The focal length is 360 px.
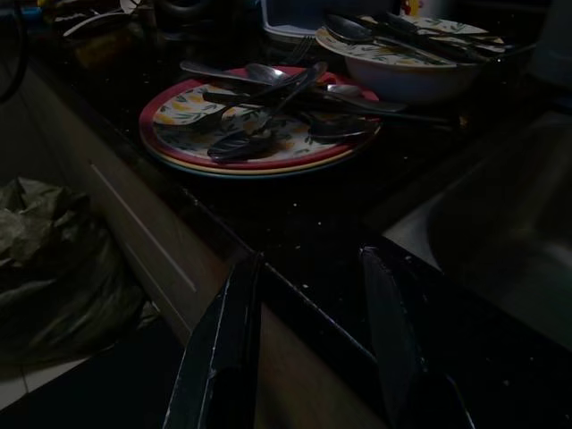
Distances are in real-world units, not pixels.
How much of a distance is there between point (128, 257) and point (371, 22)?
2.817ft

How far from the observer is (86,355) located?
105.4cm

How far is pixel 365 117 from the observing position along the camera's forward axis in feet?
0.961

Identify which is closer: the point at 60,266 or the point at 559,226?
the point at 559,226

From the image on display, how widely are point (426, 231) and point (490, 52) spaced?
0.612ft

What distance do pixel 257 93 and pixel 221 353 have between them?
1.016 ft

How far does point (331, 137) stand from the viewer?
26.8 centimetres

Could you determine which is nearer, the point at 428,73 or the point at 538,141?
the point at 428,73

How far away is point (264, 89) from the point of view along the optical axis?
35.1 cm

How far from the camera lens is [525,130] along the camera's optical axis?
1.319ft

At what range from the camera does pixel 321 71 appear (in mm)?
361

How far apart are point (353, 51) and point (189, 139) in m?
0.192

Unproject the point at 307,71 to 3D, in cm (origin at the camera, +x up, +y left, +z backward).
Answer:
(13.5, -2.3, -36.2)

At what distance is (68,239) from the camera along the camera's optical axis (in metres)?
0.966

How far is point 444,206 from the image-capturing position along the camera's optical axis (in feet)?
0.988

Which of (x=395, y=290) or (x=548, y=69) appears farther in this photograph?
(x=548, y=69)

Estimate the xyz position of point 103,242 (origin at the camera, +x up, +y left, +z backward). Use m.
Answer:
(-0.107, 0.530, -1.044)

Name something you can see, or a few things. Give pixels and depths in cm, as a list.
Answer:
- plate [284,148]: 27.4 cm
